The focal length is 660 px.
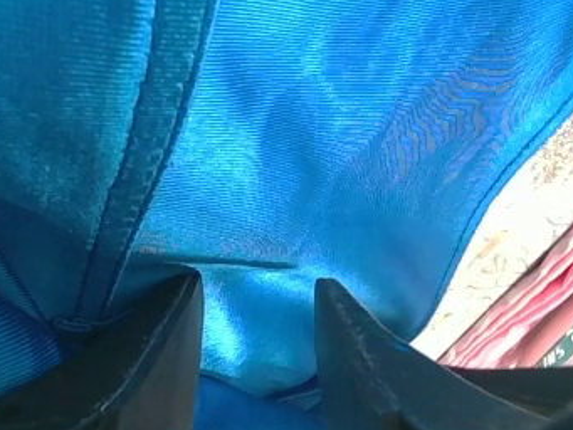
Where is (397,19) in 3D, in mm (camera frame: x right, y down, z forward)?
(22, -39, 131)

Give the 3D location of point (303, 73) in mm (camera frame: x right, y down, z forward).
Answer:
(3, -27, 123)

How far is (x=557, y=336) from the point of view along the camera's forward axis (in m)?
0.476

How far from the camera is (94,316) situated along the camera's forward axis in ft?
0.404

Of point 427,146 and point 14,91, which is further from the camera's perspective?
point 427,146

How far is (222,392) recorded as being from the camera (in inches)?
7.08

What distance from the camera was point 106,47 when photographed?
0.283ft

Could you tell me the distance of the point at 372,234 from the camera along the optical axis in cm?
18.8

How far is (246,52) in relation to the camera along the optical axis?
11.0 cm

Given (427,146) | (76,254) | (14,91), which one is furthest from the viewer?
(427,146)

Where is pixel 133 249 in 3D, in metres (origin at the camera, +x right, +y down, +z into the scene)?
(-0.029, 0.006, 0.122)

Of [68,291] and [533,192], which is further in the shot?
[533,192]

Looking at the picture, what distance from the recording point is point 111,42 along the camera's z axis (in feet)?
0.284

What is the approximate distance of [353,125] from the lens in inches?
5.70

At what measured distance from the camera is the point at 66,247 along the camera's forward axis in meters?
0.108

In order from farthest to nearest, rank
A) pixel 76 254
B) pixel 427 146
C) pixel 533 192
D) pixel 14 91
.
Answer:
pixel 533 192 → pixel 427 146 → pixel 76 254 → pixel 14 91

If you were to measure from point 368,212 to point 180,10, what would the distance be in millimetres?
99

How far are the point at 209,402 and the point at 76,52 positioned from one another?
115mm

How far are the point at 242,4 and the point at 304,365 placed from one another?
12.6 centimetres

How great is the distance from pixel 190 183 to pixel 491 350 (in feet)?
1.076

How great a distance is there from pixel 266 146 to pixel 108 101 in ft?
0.143

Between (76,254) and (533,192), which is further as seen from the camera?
(533,192)
